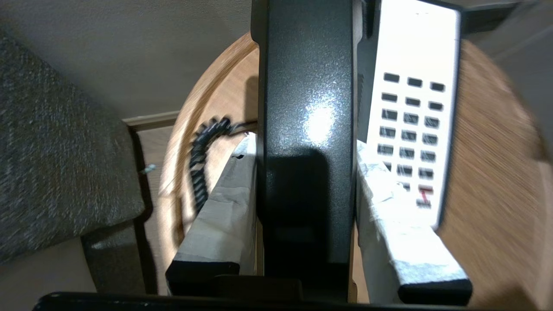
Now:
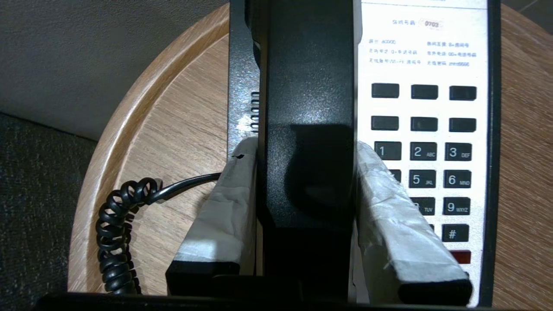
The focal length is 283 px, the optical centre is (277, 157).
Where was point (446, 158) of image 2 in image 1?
[424, 125]
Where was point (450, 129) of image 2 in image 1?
[428, 107]
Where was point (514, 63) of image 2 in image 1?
[472, 81]
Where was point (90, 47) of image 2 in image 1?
[156, 30]
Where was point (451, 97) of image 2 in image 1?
[430, 87]
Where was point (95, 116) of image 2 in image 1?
[129, 91]
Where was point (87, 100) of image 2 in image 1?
[131, 75]
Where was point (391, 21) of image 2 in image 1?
[399, 37]
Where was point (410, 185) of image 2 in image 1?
[401, 138]
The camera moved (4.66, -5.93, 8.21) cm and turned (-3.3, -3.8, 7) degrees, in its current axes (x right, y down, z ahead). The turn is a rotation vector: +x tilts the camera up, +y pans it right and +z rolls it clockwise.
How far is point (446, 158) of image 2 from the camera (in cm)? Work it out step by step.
Match in image 1: (424, 125)
Lens distortion: small
Corrected for the turn = (424, 125) rotated by (3.3, 3.8, -7) degrees = (444, 87)
Shift in y = 87 - 158 = -71 px
Pixels from centre = 87 - 157 = -70 px
Depth = (focal length × move down - pixels from centre × move ahead) / shift = (283 × (-5.93) - (-70) × 8.21) / (-71) = (-1678.19 - (-574.7)) / (-71) = -1103.49 / (-71) = 15.5 cm
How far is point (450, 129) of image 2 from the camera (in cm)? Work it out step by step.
Match in image 1: (428, 107)
Lens distortion: small
Corrected for the turn = (428, 107) rotated by (3.3, 3.8, -7) degrees = (447, 67)
Shift in y = 67 - 129 = -62 px
Pixels from centre = 67 - 157 = -90 px
Depth = (focal length × move down - pixels from centre × move ahead) / shift = (283 × (-5.93) - (-90) × 8.21) / (-62) = (-1678.19 - (-738.9)) / (-62) = -939.29 / (-62) = 15.1 cm
